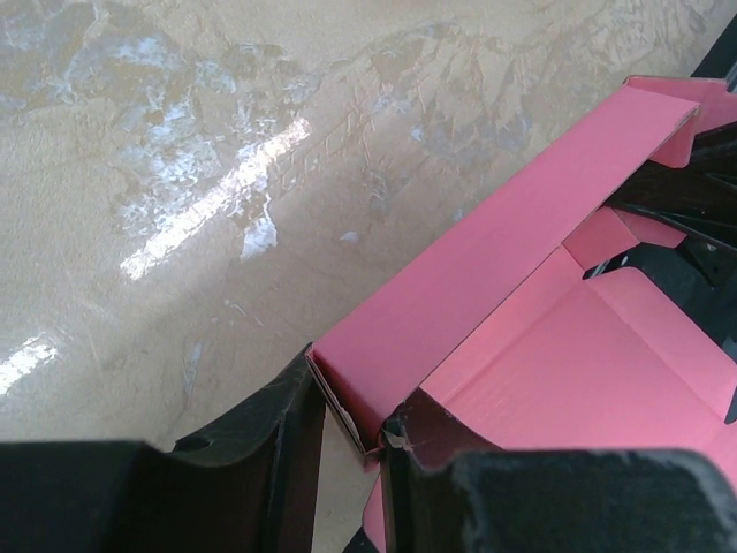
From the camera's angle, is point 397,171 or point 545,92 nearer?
point 397,171

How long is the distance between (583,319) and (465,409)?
0.063 m

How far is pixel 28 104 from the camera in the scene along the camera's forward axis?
19.0 centimetres

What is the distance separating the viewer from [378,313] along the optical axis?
99 millimetres

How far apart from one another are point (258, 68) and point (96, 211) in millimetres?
106

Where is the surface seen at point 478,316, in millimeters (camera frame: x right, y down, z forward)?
(22, 8, 97)

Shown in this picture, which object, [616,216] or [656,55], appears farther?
[656,55]

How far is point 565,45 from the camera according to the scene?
0.318 m

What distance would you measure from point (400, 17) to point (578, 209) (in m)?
0.214

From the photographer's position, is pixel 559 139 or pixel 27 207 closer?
pixel 559 139

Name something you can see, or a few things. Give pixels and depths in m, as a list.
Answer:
- box [553,369]: 0.177 m

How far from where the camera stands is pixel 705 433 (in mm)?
173

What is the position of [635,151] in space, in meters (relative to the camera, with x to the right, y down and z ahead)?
(0.067, -0.033, 0.114)

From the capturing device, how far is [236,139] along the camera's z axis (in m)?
0.223

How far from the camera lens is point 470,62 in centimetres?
28.4

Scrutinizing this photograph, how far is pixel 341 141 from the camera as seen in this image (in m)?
0.245

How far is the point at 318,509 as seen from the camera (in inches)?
8.75

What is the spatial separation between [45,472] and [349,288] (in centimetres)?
20.8
